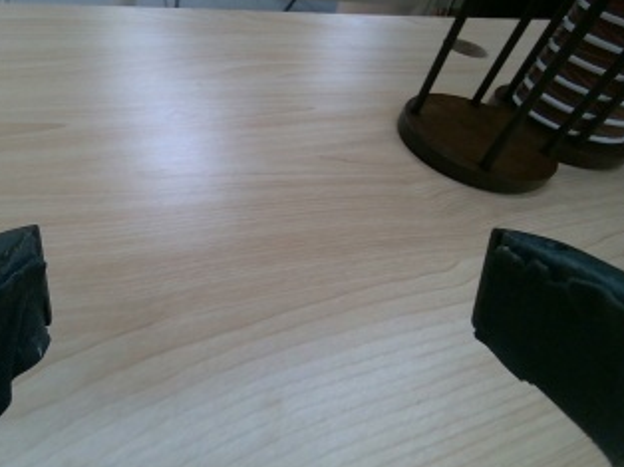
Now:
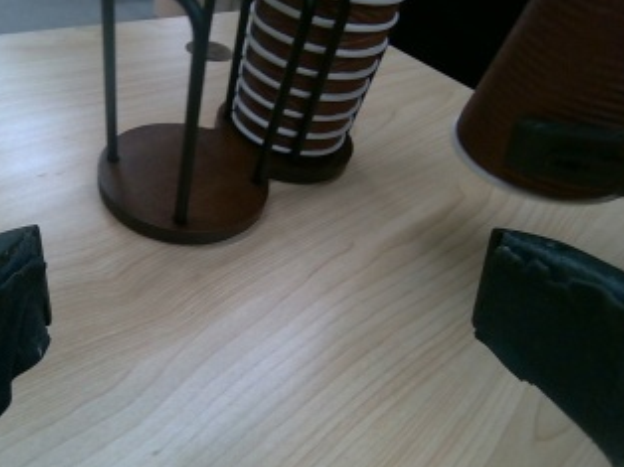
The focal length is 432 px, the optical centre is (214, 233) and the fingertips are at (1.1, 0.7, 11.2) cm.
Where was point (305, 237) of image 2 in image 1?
[592, 209]
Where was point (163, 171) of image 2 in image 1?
[459, 129]
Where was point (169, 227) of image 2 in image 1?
[475, 169]
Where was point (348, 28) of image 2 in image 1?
out of view
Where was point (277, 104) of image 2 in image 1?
[592, 88]
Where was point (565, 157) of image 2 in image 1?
out of view
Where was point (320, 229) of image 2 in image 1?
[608, 206]
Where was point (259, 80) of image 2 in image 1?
[574, 64]
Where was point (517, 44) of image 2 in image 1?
out of view
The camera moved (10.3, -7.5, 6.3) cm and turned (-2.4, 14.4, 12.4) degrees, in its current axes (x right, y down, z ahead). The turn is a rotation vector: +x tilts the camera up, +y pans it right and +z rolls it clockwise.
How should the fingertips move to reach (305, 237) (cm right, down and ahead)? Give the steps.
Same point in image 1: (592, 209)
Lens distortion: small
Corrected for the turn = (592, 209) rotated by (2.4, -14.4, -12.4) degrees = (421, 138)
Shift in x = 421 - 305 = 116 px
Pixels from centre = 421 - 214 = 207 px
Depth = (focal length * move right - pixels from centre * move ahead) / shift = (432 * 10.3 - 207 * 6.3) / 116 = (4449.6 - 1304.1) / 116 = 3145.5 / 116 = 27.1 cm
Right of the camera = (x - centre x) * depth / focal length = (305 - 214) * 27.1 / 432 = 5.7 cm
Down from the camera = (y - centre y) * depth / focal length = (237 - 233) * 27.1 / 432 = 0.3 cm
From the fingertips = (right, down, depth) - fingertips = (5.7, 0.3, 27.1) - (1.1, 0.7, 11.2) = (4.6, -0.4, 15.9) cm
Between the fingers? no
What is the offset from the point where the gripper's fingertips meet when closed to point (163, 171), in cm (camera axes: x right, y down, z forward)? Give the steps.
Same point in image 1: (459, 129)
Lens distortion: small
Corrected for the turn = (459, 129) rotated by (2.4, -14.4, -12.4) degrees = (307, 85)
Shift in x = 307 - 163 = 144 px
Pixels from centre = 307 - 214 = 93 px
Depth = (focal length * move right - pixels from centre * move ahead) / shift = (432 * 10.3 - 93 * 6.3) / 144 = (4449.6 - 585.9) / 144 = 3863.7 / 144 = 26.8 cm
Right of the camera = (x - centre x) * depth / focal length = (163 - 214) * 26.8 / 432 = -3.2 cm
Down from the camera = (y - centre y) * depth / focal length = (171 - 233) * 26.8 / 432 = -3.8 cm
From the fingertips = (right, down, depth) - fingertips = (-3.2, -3.8, 26.8) - (1.1, 0.7, 11.2) = (-4.3, -4.5, 15.6) cm
Between the fingers? no
